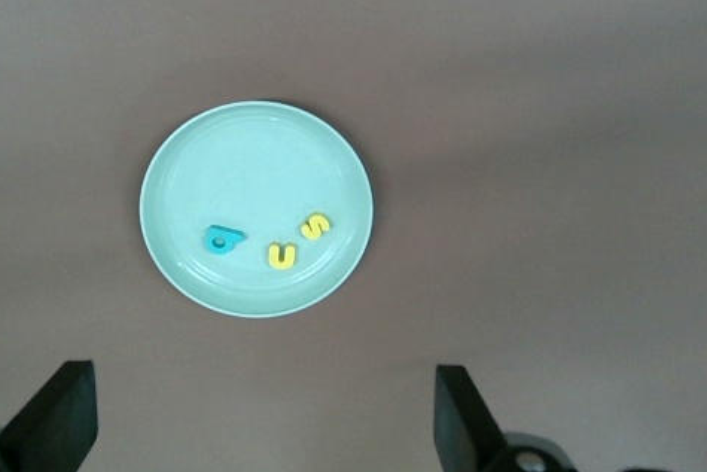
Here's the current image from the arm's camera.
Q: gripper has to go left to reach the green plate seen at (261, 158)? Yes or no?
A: Yes
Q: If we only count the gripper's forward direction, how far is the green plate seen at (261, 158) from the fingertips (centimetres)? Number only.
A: 34.4
